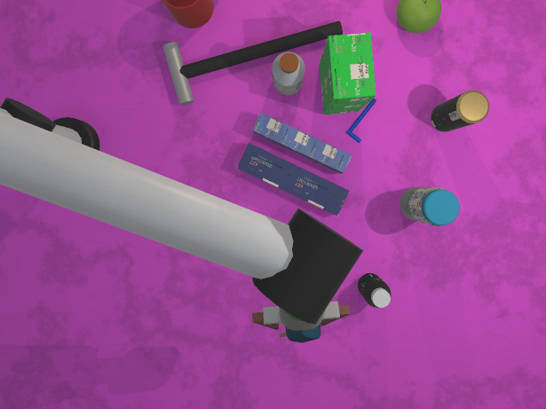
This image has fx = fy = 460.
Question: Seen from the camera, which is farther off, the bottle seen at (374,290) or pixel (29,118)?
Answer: bottle seen at (374,290)

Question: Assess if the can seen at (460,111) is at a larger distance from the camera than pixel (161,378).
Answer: No.

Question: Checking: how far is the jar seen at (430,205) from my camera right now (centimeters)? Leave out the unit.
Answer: 71.5

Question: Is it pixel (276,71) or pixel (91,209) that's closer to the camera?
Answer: pixel (91,209)

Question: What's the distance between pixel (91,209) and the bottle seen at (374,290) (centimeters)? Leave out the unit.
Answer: 53.0

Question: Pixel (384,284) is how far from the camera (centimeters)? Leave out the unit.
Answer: 79.4

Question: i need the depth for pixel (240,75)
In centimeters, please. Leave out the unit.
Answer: 85.2

